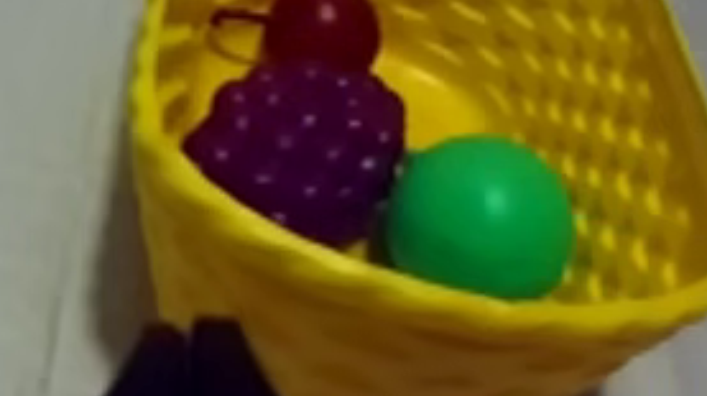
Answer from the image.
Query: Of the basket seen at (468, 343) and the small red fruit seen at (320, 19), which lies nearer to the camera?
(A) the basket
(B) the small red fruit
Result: (A)
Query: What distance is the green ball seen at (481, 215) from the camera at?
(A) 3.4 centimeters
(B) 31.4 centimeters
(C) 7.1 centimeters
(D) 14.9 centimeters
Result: (B)
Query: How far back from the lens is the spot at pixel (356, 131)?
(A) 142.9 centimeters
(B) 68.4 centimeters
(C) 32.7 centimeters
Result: (C)
